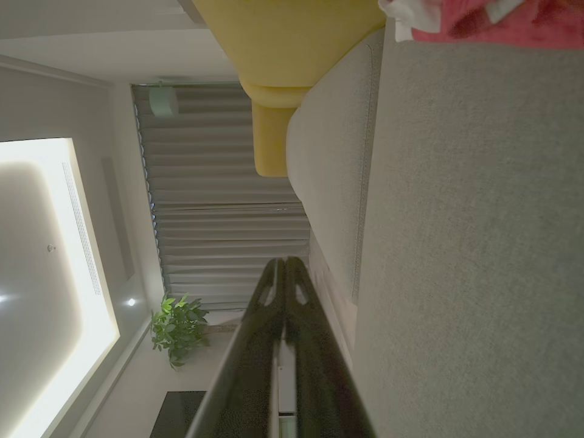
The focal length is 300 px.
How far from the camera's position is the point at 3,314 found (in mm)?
2060

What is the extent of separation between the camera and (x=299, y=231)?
3928 mm

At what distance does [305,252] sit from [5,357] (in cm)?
313.0

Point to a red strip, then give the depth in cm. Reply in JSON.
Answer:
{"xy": [549, 21], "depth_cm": 11.7}

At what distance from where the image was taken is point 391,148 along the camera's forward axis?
312 millimetres

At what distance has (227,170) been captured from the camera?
3.667 metres

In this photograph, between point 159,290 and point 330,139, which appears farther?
point 159,290

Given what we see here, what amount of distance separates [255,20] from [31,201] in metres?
2.758

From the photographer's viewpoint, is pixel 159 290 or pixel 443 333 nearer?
pixel 443 333

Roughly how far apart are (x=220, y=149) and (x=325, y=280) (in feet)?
6.496

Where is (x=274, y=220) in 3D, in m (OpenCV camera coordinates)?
(-0.232, 0.023, 3.879)

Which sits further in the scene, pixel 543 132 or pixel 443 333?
pixel 443 333

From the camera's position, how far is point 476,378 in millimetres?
170

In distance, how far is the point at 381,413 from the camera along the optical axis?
0.308 meters

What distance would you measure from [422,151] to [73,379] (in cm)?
348.2

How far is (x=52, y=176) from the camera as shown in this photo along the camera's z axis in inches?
102.13

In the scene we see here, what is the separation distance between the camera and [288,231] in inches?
154.54

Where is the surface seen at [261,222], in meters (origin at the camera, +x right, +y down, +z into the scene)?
(-0.390, 0.046, 3.878)
